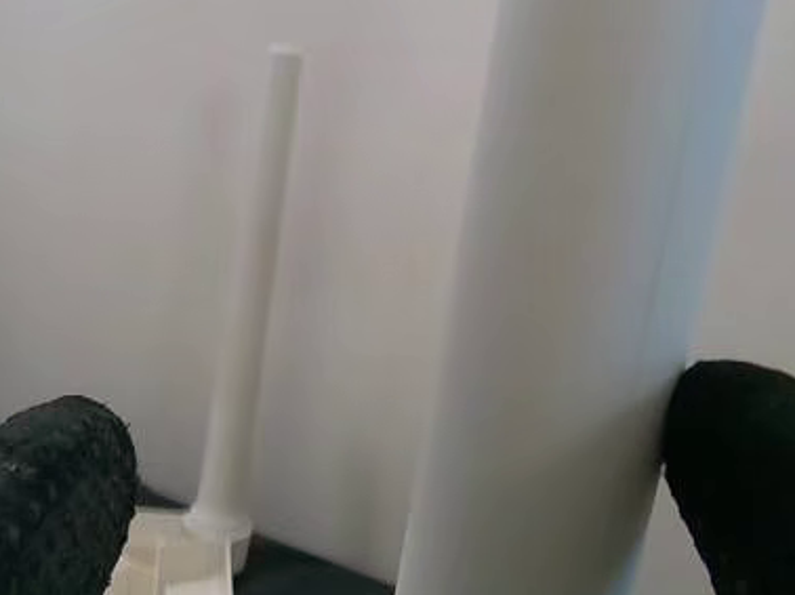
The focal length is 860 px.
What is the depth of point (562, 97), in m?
0.090
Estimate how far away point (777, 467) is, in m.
0.080
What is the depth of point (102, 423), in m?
0.093
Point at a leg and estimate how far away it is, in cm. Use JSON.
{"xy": [587, 322], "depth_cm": 9.2}
